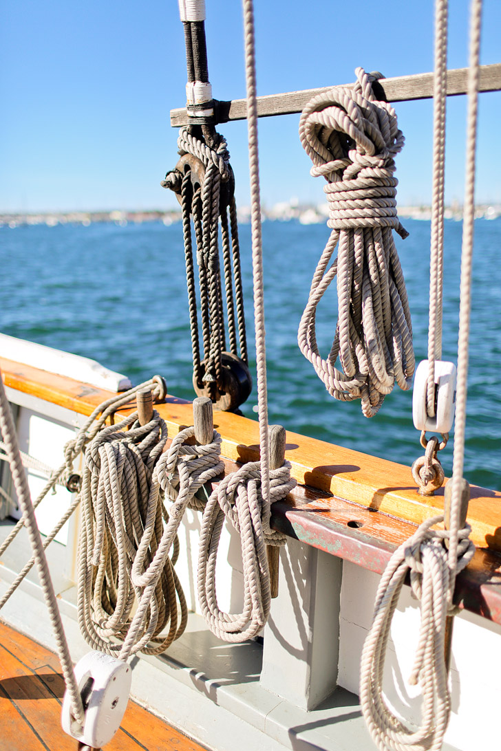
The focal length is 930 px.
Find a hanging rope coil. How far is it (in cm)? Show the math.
Position in the image: (360, 245)
Edge pixels: (358, 71), (367, 416)
Apparent span = sqrt((367 - 358)^2 + (416 - 71)^2) = 345 px
Physical span: about 64.0 cm
Depth = focal length * physical span / apparent span = 930 * 64.0 / 345 = 172.5 cm
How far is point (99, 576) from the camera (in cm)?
215.5
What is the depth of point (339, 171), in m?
1.752
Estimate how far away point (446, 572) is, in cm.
154.6
